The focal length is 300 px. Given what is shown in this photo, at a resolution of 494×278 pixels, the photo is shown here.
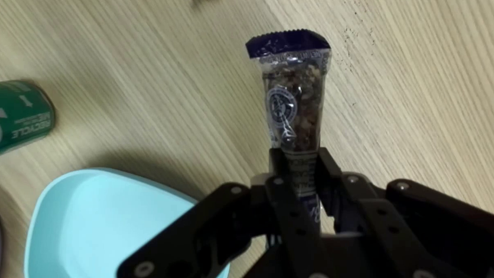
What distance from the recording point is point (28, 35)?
0.26 meters

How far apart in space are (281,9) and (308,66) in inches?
4.51

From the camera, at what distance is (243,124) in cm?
26.7

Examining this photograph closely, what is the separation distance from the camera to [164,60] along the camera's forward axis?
0.838 feet

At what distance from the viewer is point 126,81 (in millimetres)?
262

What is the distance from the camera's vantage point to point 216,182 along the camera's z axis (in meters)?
0.28

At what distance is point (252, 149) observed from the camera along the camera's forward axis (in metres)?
0.27

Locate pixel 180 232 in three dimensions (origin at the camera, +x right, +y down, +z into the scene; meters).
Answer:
(-0.022, 0.030, 0.096)

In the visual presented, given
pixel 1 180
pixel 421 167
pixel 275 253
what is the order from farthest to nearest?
pixel 1 180 → pixel 421 167 → pixel 275 253

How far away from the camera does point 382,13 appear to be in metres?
0.23

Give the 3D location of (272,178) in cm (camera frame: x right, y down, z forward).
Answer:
(1.1, 1.7, 12.5)

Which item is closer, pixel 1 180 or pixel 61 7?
pixel 61 7

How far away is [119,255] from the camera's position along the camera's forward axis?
0.31 metres

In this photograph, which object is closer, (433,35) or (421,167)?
(433,35)

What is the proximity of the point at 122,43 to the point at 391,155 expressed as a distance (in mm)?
255

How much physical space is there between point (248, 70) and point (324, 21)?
0.07 meters

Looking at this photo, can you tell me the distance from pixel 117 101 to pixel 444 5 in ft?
0.92
